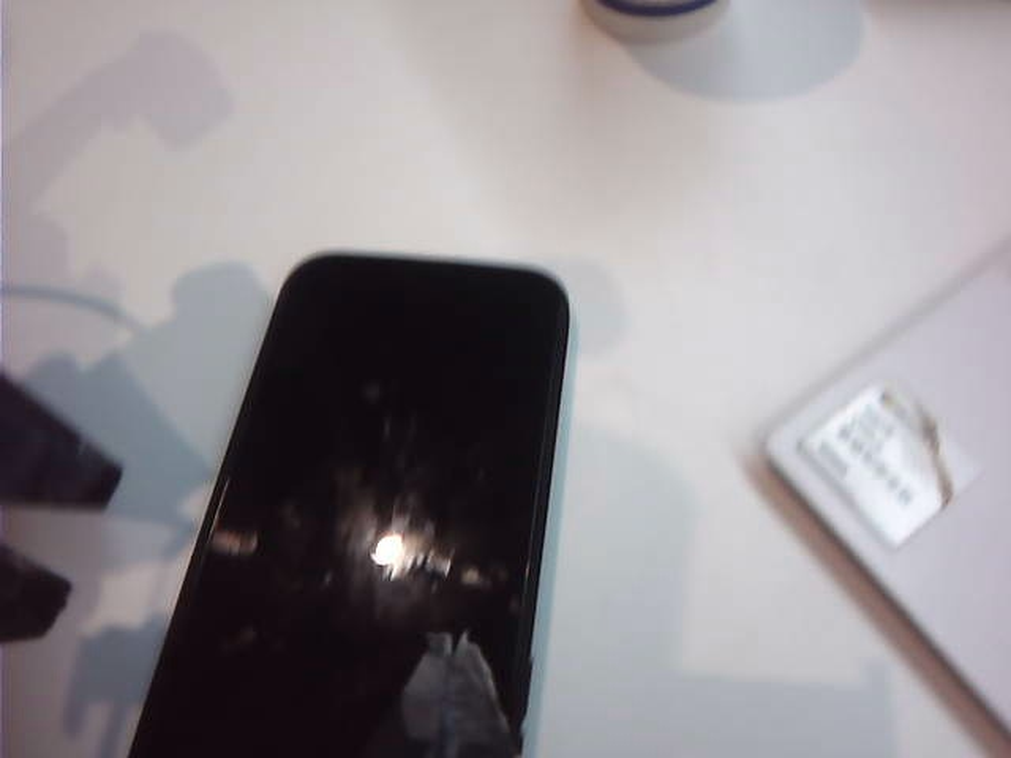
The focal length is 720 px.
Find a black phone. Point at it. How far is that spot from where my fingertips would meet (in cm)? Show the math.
Where the fingertips would meet: pixel (447, 656), depth ~ 9.6 cm
Black phone: pixel (353, 622), depth ~ 15.9 cm
Ahead = object depth - fingertip depth = 15.9 - 9.6 = 6.3 cm
Right of the fingertips ~ -2.7 cm
Down from the fingertips ~ 1.7 cm
Distance = sqrt(ahead**2 + right**2 + down**2) = sqrt(6.3**2 + (-2.7)**2 + 1.7**2) = 7.1 cm
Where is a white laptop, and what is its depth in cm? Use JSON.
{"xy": [896, 454], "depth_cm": 16.8}
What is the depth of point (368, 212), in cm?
21.7
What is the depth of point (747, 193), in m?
0.209
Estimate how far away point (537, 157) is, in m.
0.221
